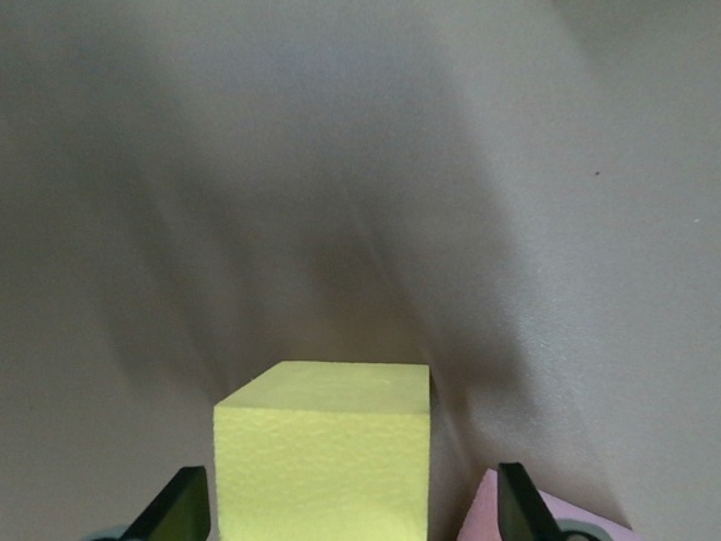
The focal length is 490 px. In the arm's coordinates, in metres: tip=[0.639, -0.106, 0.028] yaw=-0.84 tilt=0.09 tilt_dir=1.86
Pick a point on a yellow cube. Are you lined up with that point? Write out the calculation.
Yellow cube: at (323, 476)
Spot straight below the gripper: (353, 474)
Error right in the picture ≈ -0.002 m
Error up in the picture ≈ 0.018 m
Picture right, in the arm's axes = (cos(yaw), sin(yaw)) = (cos(-0.84), sin(-0.84)) = (0.667, -0.745)
Picture up, in the arm's axes = (-sin(yaw), cos(yaw)) = (0.745, 0.667)
Move = error right × picture right + error up × picture up = -0.002 × (0.667, -0.745) + 0.018 × (0.745, 0.667) = (0.012, 0.013) m
Target = tip + move = (0.639, -0.106) + (0.012, 0.013) = (0.651, -0.093) m
Distance to move = √(0.012² + 0.013²) = 0.018 m
Lined up (within 0.02 m)? 0.018 < 0.02, so yes
